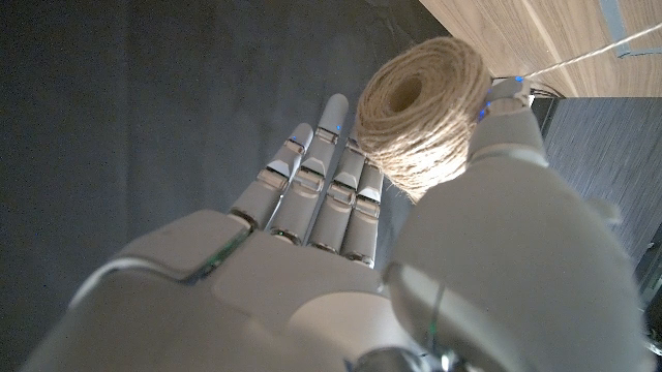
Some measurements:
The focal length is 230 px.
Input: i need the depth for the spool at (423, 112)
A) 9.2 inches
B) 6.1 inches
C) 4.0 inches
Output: C
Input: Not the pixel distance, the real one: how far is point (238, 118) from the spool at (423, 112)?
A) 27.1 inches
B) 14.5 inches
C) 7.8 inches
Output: B
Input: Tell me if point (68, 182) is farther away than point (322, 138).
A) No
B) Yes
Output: B
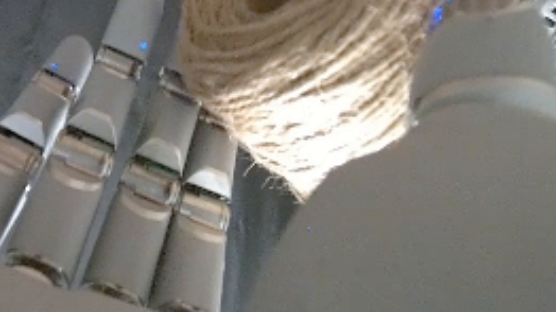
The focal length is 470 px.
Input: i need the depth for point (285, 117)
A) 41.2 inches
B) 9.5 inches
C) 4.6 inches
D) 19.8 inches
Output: C
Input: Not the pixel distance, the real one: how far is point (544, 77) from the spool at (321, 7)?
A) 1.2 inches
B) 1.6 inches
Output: B
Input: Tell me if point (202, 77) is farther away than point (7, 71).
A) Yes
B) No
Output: B
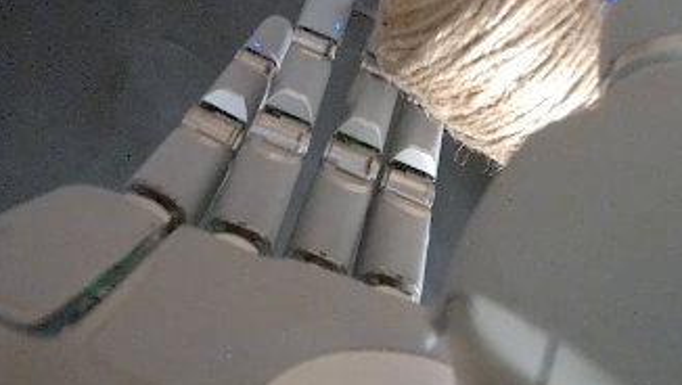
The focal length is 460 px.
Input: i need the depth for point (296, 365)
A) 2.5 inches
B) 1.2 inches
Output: A
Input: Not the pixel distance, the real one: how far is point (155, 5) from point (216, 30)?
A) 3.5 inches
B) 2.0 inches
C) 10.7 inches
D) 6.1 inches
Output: B
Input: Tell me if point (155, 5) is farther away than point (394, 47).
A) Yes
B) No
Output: A
